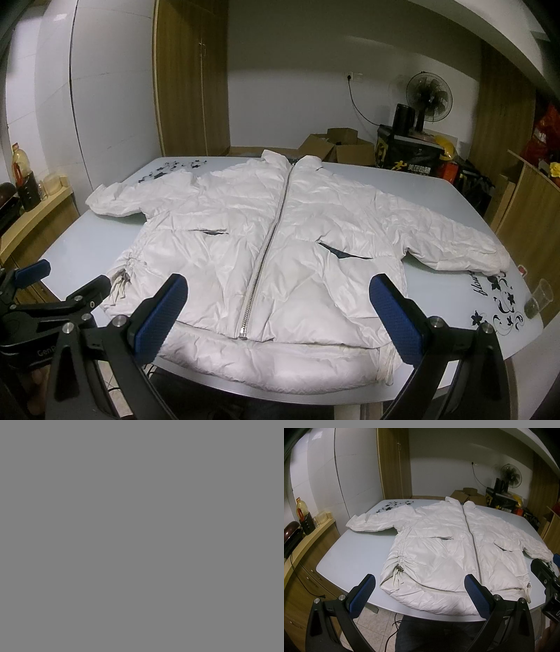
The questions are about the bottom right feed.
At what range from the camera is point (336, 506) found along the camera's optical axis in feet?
1.82

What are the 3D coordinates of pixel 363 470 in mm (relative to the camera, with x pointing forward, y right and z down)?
(592, -452, -567)

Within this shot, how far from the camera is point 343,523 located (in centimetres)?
65.6

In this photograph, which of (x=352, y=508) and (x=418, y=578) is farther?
(x=352, y=508)

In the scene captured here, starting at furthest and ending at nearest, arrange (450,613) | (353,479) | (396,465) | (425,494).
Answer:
1. (425,494)
2. (396,465)
3. (353,479)
4. (450,613)

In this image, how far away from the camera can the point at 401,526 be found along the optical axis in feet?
1.76

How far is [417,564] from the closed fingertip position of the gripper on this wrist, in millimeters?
188

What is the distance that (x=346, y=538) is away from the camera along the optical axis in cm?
52.2

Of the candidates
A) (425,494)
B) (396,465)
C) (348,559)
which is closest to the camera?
(348,559)

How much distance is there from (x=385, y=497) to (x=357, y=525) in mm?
579

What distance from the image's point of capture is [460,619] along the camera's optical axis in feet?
0.73

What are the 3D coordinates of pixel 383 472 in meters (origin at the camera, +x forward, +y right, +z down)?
(0.860, -0.391, -0.719)

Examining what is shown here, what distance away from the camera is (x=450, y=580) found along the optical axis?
0.27 metres

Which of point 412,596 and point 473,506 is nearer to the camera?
point 412,596

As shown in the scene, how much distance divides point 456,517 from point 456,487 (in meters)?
1.68

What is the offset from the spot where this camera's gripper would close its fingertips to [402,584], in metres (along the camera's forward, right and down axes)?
(0.153, -0.055, 0.086)

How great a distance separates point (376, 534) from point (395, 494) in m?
0.97

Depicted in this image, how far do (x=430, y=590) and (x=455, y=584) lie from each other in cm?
6.8

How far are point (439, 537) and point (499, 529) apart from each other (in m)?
0.36

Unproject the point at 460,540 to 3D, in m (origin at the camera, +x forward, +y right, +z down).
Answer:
(0.392, 0.153, -0.008)

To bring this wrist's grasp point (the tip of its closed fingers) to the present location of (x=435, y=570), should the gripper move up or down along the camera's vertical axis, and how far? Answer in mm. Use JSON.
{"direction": "down", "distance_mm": 46}

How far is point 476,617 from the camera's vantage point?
0.21 meters

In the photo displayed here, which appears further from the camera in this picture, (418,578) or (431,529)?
(431,529)

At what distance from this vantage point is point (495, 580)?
0.832ft

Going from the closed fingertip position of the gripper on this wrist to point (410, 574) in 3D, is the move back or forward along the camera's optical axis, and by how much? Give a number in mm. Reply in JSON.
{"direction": "forward", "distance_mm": 164}

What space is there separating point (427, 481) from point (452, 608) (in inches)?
84.02

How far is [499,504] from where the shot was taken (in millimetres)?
1355
